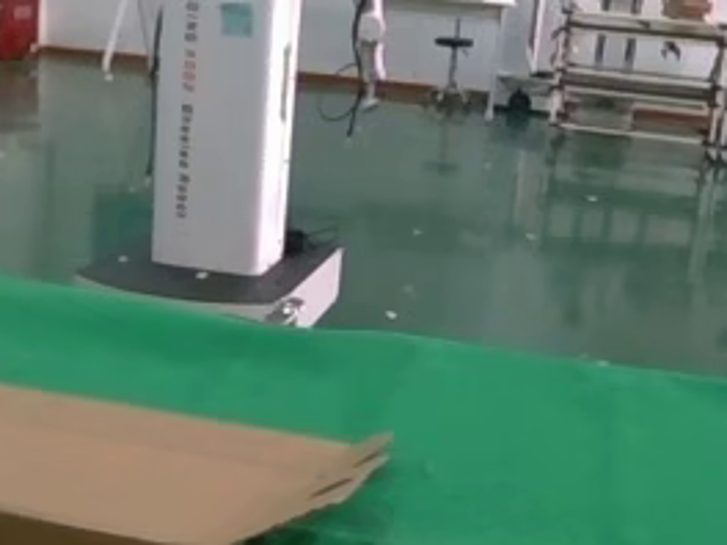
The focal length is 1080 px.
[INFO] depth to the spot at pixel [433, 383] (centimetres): 75
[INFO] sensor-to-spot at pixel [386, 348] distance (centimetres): 80
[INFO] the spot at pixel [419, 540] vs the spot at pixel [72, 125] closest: spot at pixel [419, 540]
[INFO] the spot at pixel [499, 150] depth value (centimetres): 565
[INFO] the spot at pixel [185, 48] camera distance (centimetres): 252
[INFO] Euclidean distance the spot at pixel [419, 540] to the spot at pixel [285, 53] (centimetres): 214
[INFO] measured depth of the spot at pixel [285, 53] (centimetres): 257
